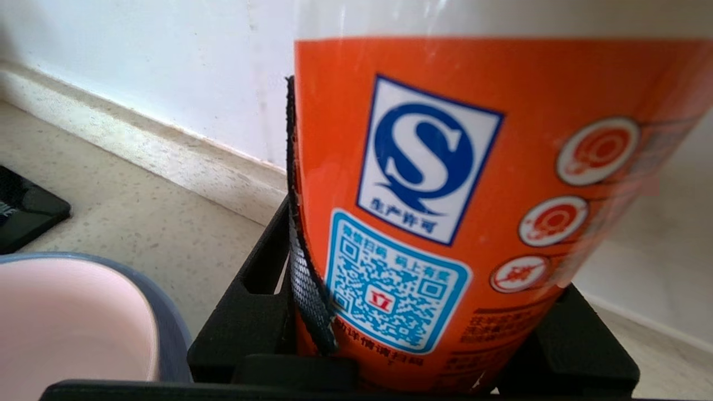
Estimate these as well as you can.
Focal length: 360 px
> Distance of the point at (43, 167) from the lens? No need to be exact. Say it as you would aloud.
thirty-one centimetres
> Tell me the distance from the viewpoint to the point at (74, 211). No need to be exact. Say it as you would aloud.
twenty-seven centimetres
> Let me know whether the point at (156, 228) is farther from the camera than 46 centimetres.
no
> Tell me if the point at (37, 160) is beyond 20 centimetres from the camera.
yes
